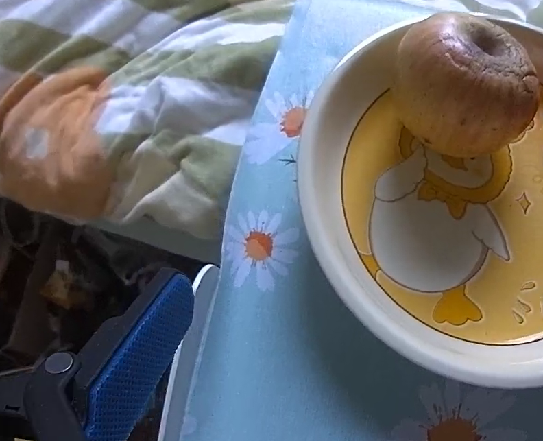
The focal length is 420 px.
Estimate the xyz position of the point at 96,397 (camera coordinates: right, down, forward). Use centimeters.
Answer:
(-3.6, 3.5, 7.3)

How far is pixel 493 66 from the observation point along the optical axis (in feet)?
0.479

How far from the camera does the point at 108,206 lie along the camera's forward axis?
493 mm

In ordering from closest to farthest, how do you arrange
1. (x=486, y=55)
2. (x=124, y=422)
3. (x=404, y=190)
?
(x=124, y=422) < (x=486, y=55) < (x=404, y=190)

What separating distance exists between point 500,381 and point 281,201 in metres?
0.130

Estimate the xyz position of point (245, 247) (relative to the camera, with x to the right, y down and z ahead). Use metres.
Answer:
(-0.013, 0.013, 0.203)

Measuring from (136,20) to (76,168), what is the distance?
214 mm

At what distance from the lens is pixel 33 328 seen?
0.682 m

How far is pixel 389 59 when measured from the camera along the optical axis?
0.670ft

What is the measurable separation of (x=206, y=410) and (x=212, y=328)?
0.128 ft

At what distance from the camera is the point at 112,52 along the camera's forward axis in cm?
51.8

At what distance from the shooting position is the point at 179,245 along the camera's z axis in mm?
485

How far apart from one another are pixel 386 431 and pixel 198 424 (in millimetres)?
83

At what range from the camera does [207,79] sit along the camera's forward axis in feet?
1.397

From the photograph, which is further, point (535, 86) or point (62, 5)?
point (62, 5)

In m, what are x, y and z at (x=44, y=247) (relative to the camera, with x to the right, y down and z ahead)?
(-0.436, 0.066, 0.726)

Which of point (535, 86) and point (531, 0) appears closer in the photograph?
point (535, 86)

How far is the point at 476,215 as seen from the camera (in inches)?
7.39

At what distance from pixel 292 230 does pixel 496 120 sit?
0.107 m

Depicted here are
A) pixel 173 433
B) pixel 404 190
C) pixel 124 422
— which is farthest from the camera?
pixel 404 190

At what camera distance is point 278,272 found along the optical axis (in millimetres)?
198

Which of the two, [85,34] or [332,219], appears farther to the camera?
[85,34]

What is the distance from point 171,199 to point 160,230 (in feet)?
0.217
